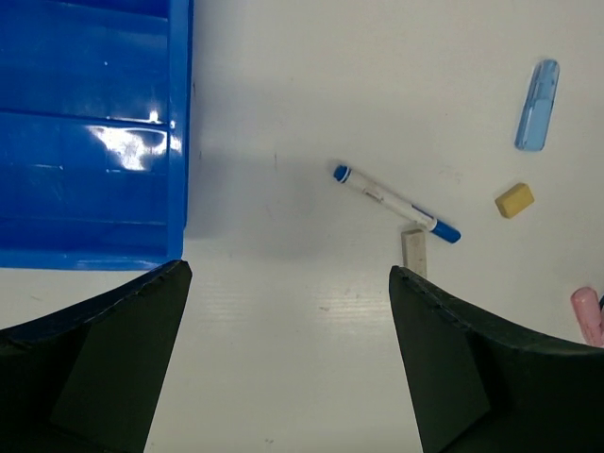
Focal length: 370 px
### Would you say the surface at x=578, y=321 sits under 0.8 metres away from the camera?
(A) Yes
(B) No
A

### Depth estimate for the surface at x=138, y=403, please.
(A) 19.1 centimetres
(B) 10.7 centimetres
B

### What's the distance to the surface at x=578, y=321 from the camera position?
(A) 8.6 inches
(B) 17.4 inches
B

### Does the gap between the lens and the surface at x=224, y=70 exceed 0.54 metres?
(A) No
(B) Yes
A

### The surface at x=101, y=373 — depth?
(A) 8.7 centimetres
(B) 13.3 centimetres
A

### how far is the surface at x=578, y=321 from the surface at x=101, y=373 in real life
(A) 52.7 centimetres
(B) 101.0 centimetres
A

